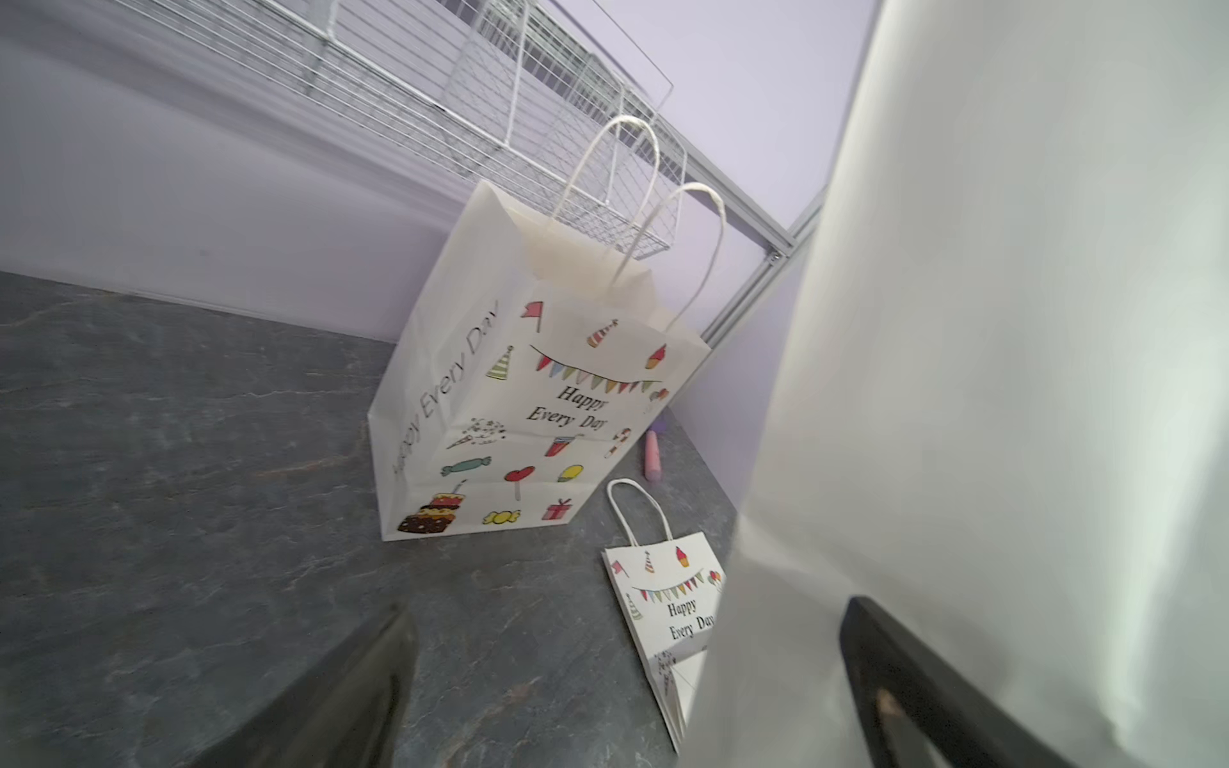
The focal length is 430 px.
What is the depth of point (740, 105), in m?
0.597
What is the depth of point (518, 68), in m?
0.430
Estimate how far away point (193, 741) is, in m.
0.241
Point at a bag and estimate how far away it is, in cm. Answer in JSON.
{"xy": [539, 363], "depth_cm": 32.7}
